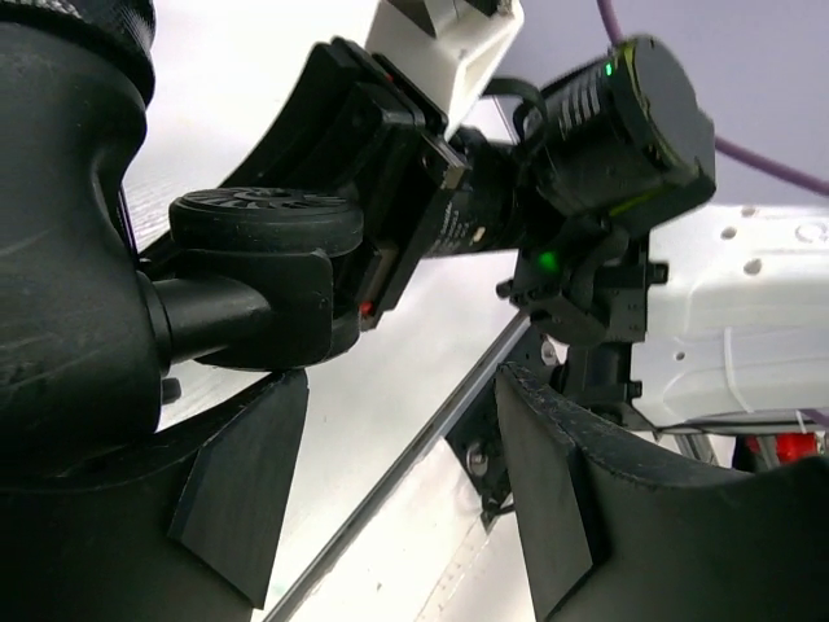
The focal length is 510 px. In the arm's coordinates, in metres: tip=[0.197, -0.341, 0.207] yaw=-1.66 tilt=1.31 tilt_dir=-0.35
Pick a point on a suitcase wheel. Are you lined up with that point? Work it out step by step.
Suitcase wheel: at (266, 220)
Going straight down, the gripper lands at: (167, 421)
Offset right in the picture: about -0.050 m (measured in the arm's xy plane; from this camera angle, the point appears right of the landing spot)
Offset up in the picture: about 0.029 m
Picture right, in the arm's axes = (cos(yaw), sin(yaw)) = (cos(-1.66), sin(-1.66)) = (-0.089, -0.996)
Picture up, in the arm's axes = (-sin(yaw), cos(yaw)) = (0.996, -0.089)
Move = offset right * picture right + offset up * picture up = -0.050 * (-0.089, -0.996) + 0.029 * (0.996, -0.089) = (0.033, 0.047) m
Target = tip + move = (0.197, -0.341) + (0.033, 0.047) = (0.230, -0.294) m
Distance to move = sqrt(0.033^2 + 0.047^2) = 0.057 m
Lined up (within 0.02 m)? 0.057 >= 0.02, so no
